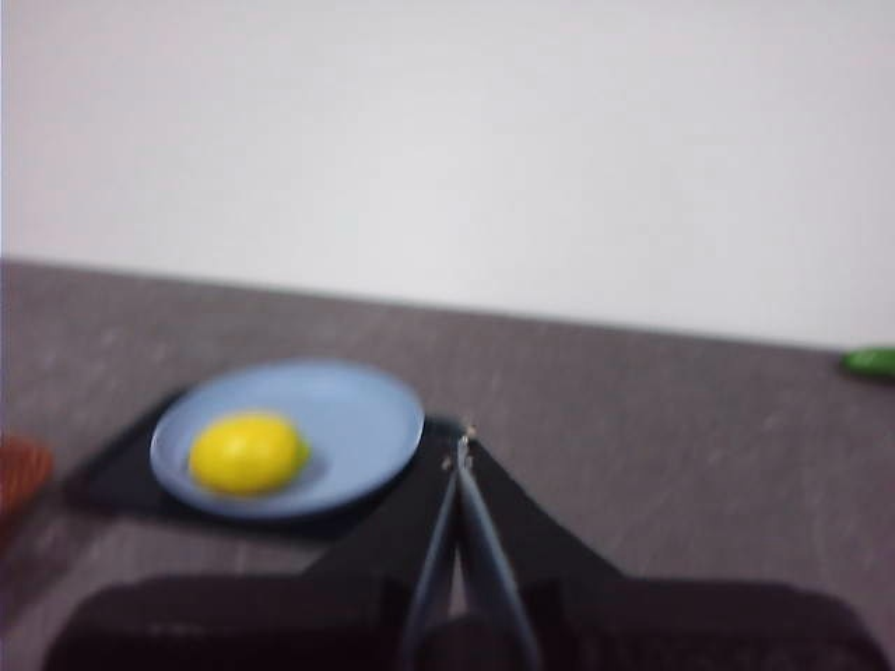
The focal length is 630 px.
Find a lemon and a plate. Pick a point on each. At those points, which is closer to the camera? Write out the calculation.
Lemon: pixel (248, 450), depth: about 41.6 cm
Plate: pixel (365, 421), depth: about 52.8 cm
Compare the depths: 41.6 < 52.8
Answer: lemon
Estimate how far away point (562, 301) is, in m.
0.802
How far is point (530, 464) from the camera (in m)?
0.508
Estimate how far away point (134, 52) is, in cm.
77.8
